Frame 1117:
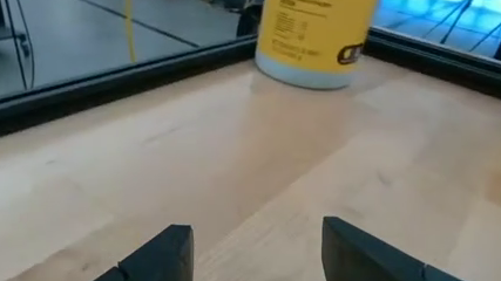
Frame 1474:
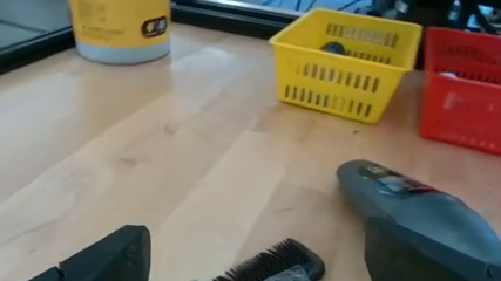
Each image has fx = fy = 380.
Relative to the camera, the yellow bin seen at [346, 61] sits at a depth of 12.3 inches.
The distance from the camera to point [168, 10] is 16.6 inches.
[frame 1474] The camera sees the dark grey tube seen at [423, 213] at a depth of 7.2 inches.
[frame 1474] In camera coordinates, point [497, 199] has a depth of 10.2 inches.
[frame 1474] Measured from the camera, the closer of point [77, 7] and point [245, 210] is point [245, 210].
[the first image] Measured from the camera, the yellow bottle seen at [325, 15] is 13.8 inches away.
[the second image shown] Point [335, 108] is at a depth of 13.3 inches.
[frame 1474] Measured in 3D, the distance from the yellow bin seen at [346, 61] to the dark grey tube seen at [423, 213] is 6.4 inches.
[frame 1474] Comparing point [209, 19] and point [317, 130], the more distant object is point [209, 19].
